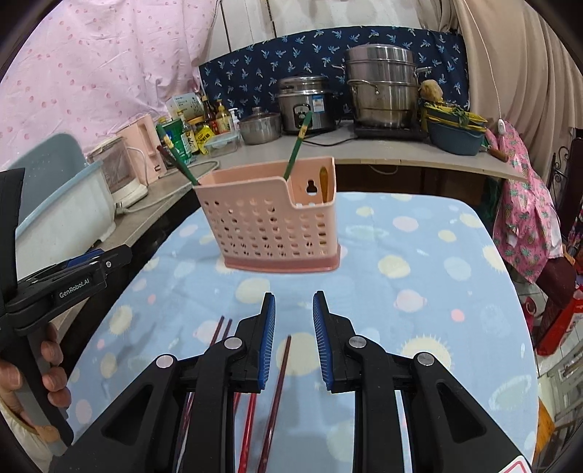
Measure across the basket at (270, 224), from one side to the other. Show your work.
Actual size: about 15.8 cm
Opposite edges: (263, 163), (271, 272)
Apparent size = sqrt((271 - 263)^2 + (272 - 163)^2) = 109 px
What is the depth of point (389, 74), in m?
0.544
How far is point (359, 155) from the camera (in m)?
0.590
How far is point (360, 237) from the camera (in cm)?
36.1
